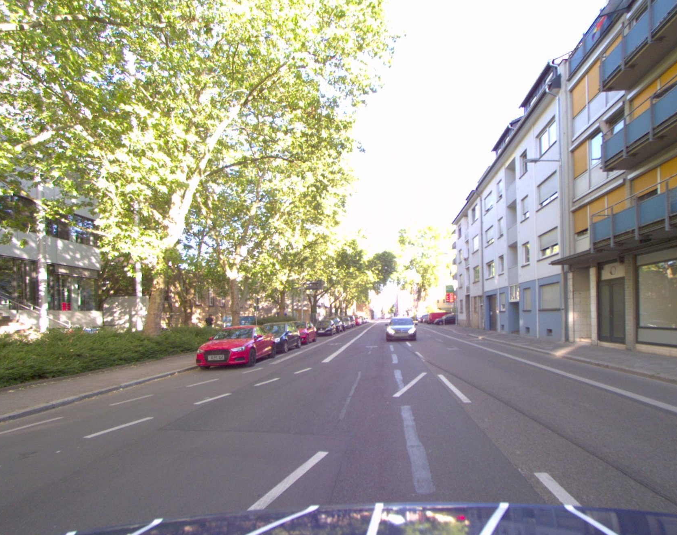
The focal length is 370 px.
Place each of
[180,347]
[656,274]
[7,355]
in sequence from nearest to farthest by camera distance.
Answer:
[7,355], [656,274], [180,347]

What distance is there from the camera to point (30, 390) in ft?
31.3

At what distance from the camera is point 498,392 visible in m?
7.18

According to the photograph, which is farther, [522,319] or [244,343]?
[522,319]

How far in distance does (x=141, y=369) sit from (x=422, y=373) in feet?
31.5

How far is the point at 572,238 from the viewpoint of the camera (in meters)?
16.2

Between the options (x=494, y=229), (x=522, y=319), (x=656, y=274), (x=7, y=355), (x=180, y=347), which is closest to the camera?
(x=7, y=355)

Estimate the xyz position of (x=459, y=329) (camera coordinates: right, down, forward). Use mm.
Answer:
(11847, 6009, 34057)

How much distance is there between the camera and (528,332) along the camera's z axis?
21.2m

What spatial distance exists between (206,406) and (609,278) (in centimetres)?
1463

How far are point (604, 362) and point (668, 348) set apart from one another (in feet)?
6.33

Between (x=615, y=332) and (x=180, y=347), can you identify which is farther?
(x=180, y=347)

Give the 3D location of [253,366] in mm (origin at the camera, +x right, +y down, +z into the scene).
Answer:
(-2805, 3412, 12667)

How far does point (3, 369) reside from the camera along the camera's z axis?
9.44m

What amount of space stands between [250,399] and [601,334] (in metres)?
13.7

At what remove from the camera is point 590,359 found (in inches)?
440

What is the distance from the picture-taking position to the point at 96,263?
30.2m

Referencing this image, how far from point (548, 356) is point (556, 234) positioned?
7522 millimetres

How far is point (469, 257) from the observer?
3762 centimetres

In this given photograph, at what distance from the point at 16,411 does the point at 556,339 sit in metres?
19.7

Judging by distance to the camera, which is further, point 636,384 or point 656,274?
point 656,274

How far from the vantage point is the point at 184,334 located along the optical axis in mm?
18660

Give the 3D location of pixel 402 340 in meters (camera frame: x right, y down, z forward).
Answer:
(4.24, 4.71, 22.88)
